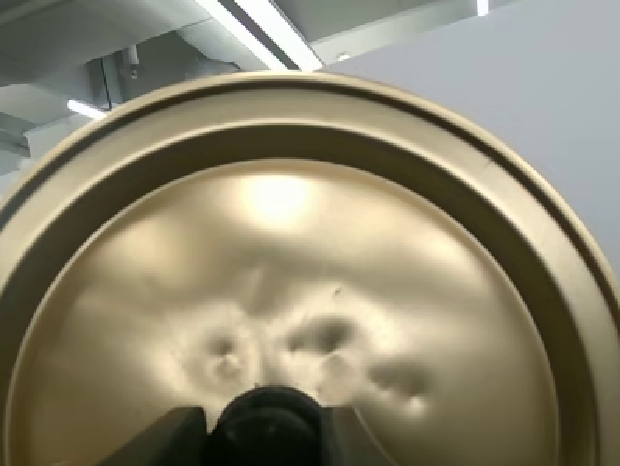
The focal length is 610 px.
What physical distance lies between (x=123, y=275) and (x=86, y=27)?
3914 millimetres

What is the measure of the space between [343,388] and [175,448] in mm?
54

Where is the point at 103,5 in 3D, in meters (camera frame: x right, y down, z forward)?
(-1.151, -1.267, 3.514)

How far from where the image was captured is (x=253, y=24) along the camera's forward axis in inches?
147.01

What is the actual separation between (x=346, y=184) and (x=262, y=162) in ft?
0.08

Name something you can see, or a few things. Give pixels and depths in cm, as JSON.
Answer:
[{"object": "brass-coloured metal lid", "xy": [273, 248], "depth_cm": 15.5}]

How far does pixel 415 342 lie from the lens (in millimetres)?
149

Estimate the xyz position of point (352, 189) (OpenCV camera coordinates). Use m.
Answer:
(0.011, -0.011, 0.159)

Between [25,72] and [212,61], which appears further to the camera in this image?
[212,61]

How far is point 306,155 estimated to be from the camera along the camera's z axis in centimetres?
16.2

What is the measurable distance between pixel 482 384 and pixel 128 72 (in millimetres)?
4915

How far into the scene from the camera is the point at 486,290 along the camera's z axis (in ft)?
0.50

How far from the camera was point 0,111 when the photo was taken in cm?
472.9

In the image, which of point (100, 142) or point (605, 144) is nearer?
point (100, 142)

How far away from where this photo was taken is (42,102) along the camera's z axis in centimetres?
469.9

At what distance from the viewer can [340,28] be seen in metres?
4.96

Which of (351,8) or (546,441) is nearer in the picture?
(546,441)

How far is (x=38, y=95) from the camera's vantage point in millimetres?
4617
